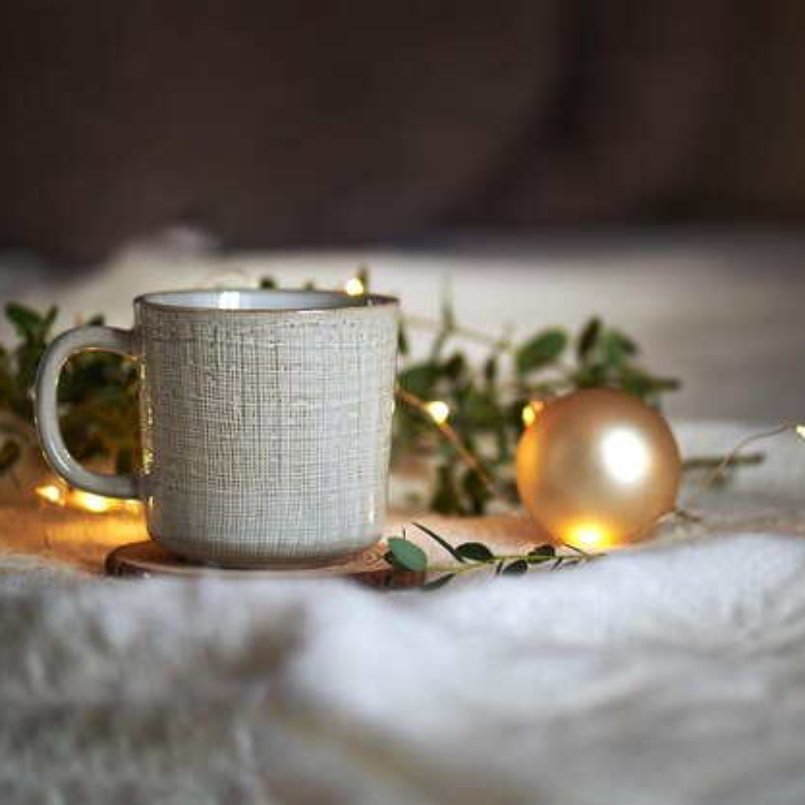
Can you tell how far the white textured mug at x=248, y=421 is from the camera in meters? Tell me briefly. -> 0.777 meters from the camera.
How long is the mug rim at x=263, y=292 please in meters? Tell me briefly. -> It's 0.090 meters long.
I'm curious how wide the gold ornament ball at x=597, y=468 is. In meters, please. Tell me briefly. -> Looks like 0.057 meters.
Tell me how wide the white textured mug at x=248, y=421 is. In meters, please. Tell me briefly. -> About 0.089 meters, judging by the image.
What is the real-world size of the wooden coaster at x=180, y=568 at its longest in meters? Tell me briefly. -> Estimated 0.103 meters.
